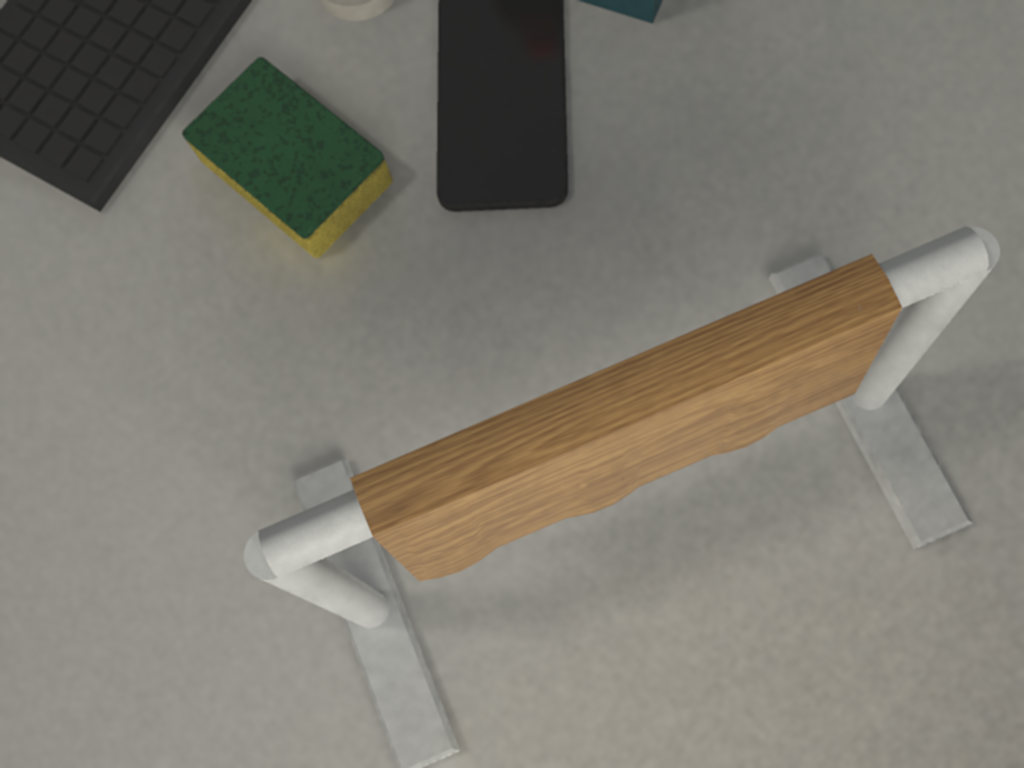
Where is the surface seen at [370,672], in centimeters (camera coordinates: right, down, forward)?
(-7.0, 14.3, 58.2)

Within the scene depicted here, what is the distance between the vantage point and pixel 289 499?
0.624 metres

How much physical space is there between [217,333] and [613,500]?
0.274 m

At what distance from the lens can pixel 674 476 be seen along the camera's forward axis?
61.0 cm

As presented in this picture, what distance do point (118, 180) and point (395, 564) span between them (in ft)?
0.917

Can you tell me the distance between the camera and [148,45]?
2.275ft

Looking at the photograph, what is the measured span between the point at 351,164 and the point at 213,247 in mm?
97

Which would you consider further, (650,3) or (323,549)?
(650,3)

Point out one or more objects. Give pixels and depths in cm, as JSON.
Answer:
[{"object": "sponge", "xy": [289, 156], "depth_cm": 64.6}]

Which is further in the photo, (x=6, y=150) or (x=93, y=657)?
(x=6, y=150)

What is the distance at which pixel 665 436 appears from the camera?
442mm

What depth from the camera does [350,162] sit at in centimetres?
64.1

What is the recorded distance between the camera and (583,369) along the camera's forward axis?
0.631 m

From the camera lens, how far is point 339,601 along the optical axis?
497 millimetres

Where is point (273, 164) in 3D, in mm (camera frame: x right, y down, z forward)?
(-131, -120, 645)

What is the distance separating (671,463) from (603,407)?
8.5 centimetres

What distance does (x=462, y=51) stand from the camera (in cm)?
68.5

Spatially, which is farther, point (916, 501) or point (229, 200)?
point (229, 200)
